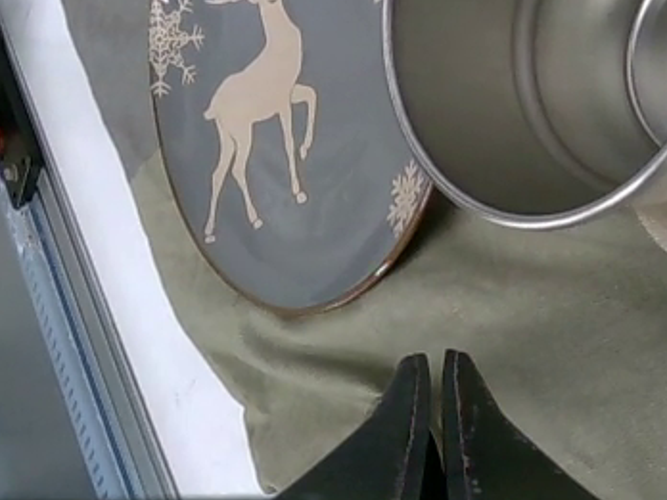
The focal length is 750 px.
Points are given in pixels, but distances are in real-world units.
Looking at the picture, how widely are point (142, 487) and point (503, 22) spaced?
0.441 meters

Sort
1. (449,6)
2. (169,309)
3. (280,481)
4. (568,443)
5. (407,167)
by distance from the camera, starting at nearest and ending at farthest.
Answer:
(449,6), (568,443), (407,167), (280,481), (169,309)

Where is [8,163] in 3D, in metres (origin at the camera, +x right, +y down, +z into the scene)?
(-0.261, -0.069, 0.657)

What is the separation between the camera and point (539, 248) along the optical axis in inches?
8.69

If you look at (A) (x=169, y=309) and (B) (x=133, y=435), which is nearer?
(A) (x=169, y=309)

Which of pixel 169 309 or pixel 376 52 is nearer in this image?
pixel 376 52

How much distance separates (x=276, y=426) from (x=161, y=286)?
11.9 centimetres

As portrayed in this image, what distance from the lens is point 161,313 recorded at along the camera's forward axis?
1.532ft

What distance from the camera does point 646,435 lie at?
7.74 inches

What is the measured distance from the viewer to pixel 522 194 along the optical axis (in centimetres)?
14.5

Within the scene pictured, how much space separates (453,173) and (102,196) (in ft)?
1.368

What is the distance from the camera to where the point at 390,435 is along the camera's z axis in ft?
0.322

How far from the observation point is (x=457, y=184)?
14.7 centimetres

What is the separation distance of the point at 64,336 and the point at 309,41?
39.2 cm

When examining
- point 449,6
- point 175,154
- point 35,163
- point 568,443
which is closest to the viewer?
point 449,6

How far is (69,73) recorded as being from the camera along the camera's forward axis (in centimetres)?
55.4

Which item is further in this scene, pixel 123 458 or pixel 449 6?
pixel 123 458

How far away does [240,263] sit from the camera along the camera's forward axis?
343mm

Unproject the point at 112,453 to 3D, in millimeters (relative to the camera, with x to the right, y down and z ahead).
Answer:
(-155, 145, 553)

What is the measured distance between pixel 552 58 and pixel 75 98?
43.4 centimetres

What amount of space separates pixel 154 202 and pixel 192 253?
0.050 meters

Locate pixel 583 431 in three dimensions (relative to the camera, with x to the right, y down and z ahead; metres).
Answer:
(0.075, 0.055, 0.214)

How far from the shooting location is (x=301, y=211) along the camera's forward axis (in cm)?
31.7
